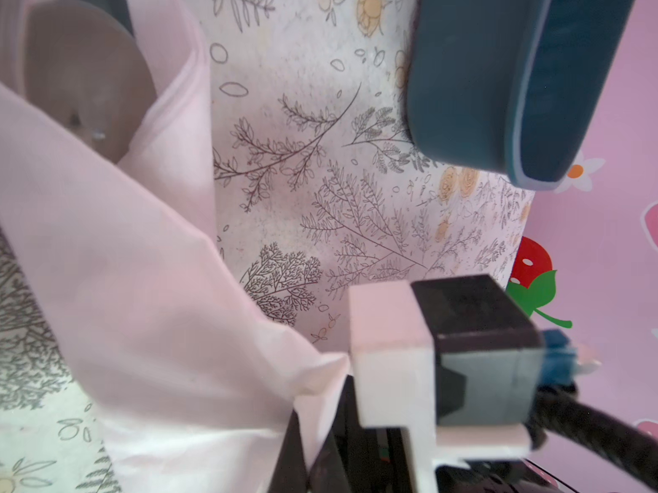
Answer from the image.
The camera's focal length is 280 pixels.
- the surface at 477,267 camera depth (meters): 0.358
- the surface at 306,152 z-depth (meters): 0.138
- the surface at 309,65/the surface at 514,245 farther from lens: surface at 514,245
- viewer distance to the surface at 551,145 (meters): 0.232
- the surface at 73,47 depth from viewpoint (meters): 0.075
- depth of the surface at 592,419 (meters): 0.076
